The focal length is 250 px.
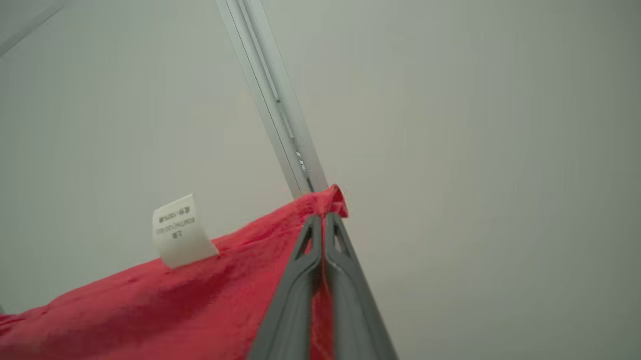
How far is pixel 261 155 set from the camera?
0.446 meters

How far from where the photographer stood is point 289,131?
0.429m

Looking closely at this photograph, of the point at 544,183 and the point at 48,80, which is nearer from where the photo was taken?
the point at 544,183

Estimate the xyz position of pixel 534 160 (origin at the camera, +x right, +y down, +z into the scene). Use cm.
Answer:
(34.0, -6.3, 38.2)

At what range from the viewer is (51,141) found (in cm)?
48.4

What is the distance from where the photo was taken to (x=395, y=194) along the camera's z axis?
42.2 cm

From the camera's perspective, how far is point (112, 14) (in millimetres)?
430

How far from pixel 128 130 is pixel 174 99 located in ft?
0.389

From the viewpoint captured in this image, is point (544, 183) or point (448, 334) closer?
point (544, 183)

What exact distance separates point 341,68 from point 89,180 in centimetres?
54.6

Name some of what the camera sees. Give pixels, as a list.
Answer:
- garment [150,310]
- care label [178,230]

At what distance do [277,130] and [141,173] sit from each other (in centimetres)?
28.8

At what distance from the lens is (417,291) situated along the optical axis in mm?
453

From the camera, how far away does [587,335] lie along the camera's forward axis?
0.430 metres

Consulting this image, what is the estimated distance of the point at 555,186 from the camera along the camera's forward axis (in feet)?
1.272

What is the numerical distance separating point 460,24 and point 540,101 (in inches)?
6.67

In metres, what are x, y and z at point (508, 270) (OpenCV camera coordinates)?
(0.331, 0.124, 0.426)
